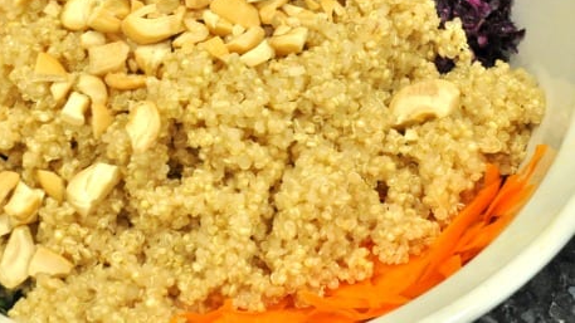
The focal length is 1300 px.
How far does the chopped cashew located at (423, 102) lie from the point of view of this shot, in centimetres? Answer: Depth: 42.0cm.
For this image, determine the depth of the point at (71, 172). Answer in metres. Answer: Somewhere near 0.414m.
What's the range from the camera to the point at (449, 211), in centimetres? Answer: Maybe 40.8cm.
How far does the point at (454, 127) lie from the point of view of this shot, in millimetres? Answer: Depth: 414mm.
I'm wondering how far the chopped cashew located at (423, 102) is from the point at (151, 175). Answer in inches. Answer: 3.6in or so.
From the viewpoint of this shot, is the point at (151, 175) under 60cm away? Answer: yep
